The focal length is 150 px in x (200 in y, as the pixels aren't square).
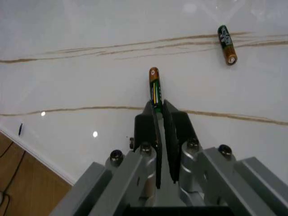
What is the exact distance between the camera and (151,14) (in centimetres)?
19.8

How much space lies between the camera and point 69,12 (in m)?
0.227

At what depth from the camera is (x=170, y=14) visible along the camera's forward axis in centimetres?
19.2

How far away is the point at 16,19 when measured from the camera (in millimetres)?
242

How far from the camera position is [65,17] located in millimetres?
223
